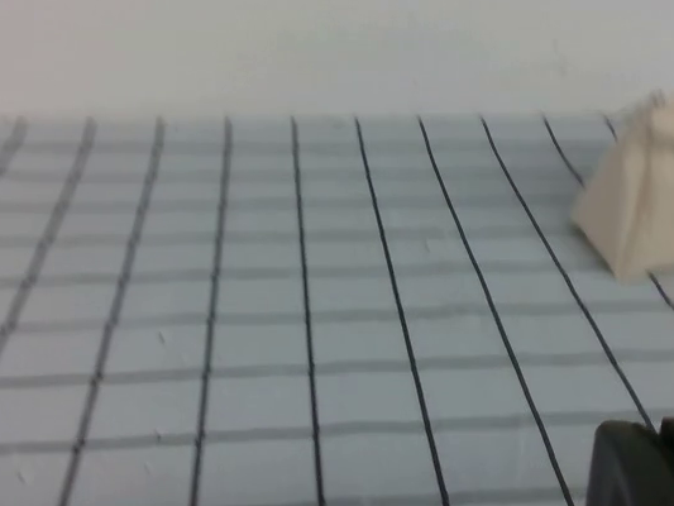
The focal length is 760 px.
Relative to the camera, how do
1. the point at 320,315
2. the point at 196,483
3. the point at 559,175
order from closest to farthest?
the point at 196,483 → the point at 320,315 → the point at 559,175

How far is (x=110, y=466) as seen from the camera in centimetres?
32.9

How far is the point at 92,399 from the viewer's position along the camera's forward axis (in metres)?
0.363

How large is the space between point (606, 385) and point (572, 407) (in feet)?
0.089

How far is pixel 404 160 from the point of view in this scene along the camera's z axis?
1.927 ft

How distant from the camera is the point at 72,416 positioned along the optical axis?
35.3cm

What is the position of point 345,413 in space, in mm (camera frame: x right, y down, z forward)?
(4, 76, 360)

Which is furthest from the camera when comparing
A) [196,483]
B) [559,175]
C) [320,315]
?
[559,175]

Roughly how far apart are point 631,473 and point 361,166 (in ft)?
1.625

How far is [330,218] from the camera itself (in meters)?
0.512

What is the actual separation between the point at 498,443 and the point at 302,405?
0.305ft

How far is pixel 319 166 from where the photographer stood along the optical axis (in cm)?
57.5

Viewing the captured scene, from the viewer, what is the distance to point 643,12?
606 millimetres

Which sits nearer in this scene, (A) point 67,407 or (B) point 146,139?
(A) point 67,407

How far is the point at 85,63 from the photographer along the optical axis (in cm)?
59.7

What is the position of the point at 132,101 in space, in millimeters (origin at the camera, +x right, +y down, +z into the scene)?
(-161, -118, 616)

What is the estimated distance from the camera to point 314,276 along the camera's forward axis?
0.453 m

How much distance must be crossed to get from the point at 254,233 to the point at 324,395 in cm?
15.4

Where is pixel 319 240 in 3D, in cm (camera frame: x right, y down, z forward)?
(-1.1, -0.8, 48.7)

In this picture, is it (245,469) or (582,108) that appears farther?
(582,108)

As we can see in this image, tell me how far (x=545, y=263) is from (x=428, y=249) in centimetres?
7.2

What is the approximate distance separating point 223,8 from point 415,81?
159 mm

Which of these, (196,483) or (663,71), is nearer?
(196,483)
